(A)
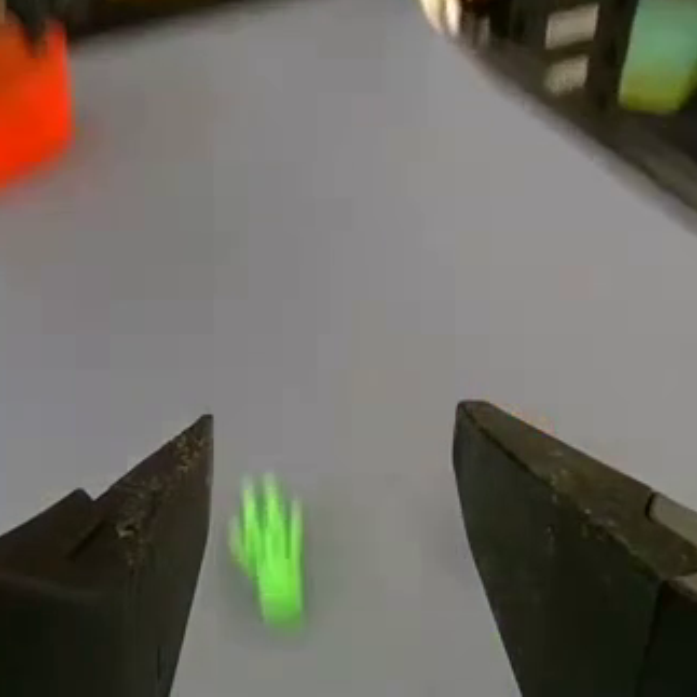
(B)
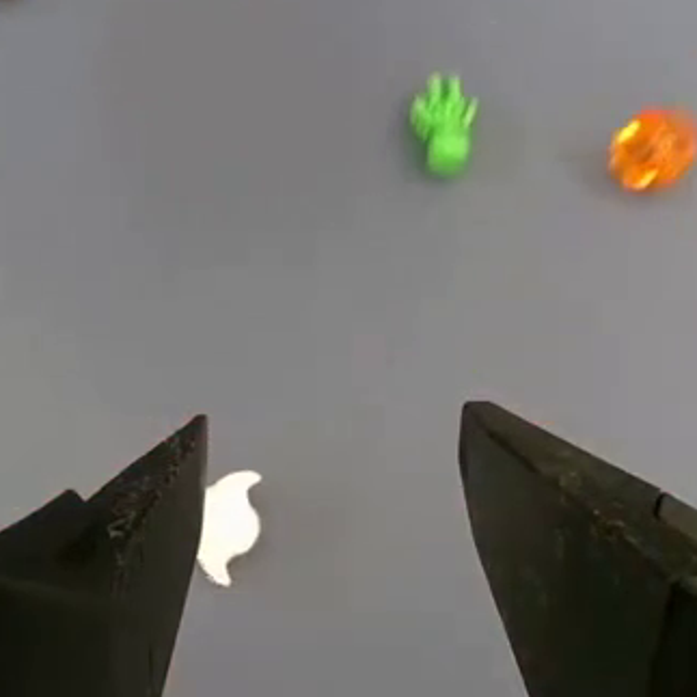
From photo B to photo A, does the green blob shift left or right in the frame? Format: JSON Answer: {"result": "left"}
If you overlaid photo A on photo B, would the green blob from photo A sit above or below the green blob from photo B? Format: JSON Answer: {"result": "below"}
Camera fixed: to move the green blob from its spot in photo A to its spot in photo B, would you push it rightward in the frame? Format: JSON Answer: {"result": "yes"}
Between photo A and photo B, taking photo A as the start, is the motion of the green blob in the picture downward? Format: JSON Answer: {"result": "no"}
